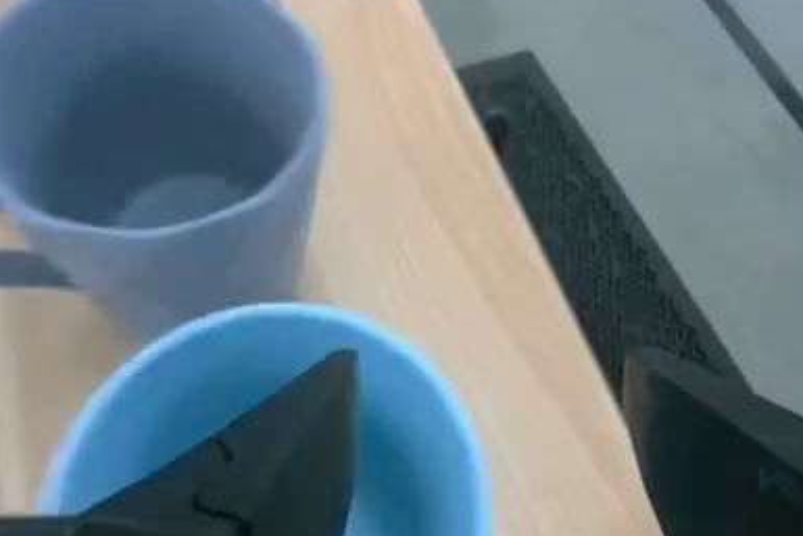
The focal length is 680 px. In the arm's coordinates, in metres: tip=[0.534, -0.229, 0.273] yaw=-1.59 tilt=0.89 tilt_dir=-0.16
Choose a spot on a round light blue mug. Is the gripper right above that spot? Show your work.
Round light blue mug: at (409, 395)
Where the gripper would land: (443, 436)
Offset right in the picture ~ -0.007 m
Offset up in the picture ~ 0.010 m
Picture right, in the arm's axes = (cos(yaw), sin(yaw)) = (cos(-1.59), sin(-1.59)) = (-0.019, -1.000)
Picture up, in the arm's axes = (-sin(yaw), cos(yaw)) = (1.000, -0.019)
Move = offset right * picture right + offset up * picture up = -0.007 * (-0.019, -1.000) + 0.010 * (1.000, -0.019) = (0.010, 0.007) m
Goal = tip + move = (0.534, -0.229) + (0.010, 0.007) = (0.544, -0.222) m
Length of the move = sqrt(0.010**2 + 0.007**2) = 0.012 m
Lined up (within 0.02 m)? 0.012 < 0.02, so yes
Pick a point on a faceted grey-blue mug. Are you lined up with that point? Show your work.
Faceted grey-blue mug: at (136, 103)
Where the gripper would land: (443, 436)
Offset right in the picture ~ -0.091 m
Offset up in the picture ~ 0.108 m
Picture right, in the arm's axes = (cos(yaw), sin(yaw)) = (cos(-1.59), sin(-1.59)) = (-0.019, -1.000)
Picture up, in the arm's axes = (-sin(yaw), cos(yaw)) = (1.000, -0.019)
Move = offset right * picture right + offset up * picture up = -0.091 * (-0.019, -1.000) + 0.108 * (1.000, -0.019) = (0.110, 0.089) m
Goal = tip + move = (0.534, -0.229) + (0.110, 0.089) = (0.644, -0.140) m
Length of the move = sqrt(0.110**2 + 0.089**2) = 0.141 m
Lined up (within 0.02 m)? 0.141 >= 0.02, so no
